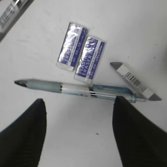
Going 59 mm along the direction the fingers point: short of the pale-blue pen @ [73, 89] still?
Yes
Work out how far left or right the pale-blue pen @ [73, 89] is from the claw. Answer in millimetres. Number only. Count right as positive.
-5
